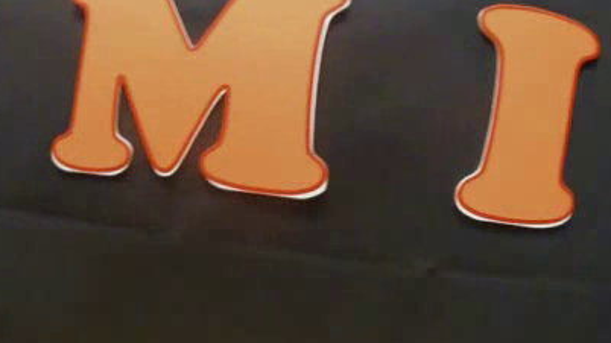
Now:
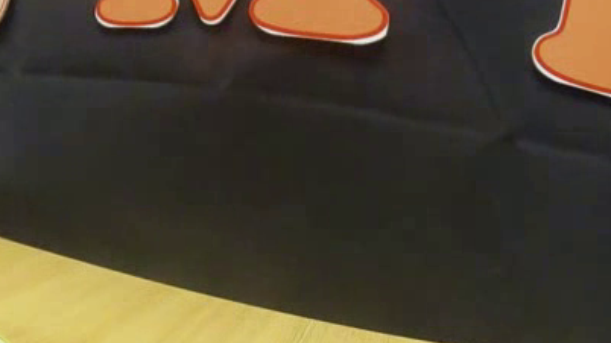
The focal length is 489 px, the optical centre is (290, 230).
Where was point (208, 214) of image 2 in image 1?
[169, 338]
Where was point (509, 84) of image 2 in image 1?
[435, 221]
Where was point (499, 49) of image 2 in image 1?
[426, 188]
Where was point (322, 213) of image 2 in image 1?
[272, 337]
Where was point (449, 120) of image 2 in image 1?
[380, 257]
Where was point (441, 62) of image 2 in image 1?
[373, 207]
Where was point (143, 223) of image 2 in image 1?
out of view
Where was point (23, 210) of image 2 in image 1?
out of view
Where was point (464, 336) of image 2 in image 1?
out of view
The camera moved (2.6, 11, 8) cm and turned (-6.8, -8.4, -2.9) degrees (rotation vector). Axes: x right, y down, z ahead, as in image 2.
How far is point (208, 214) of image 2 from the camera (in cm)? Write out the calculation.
Match in image 1: (169, 338)
Lens distortion: too large to triangulate
Depth ≈ 62.2 cm
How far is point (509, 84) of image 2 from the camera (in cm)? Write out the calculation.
Match in image 1: (435, 221)
Lens distortion: too large to triangulate
Depth ≈ 46.4 cm
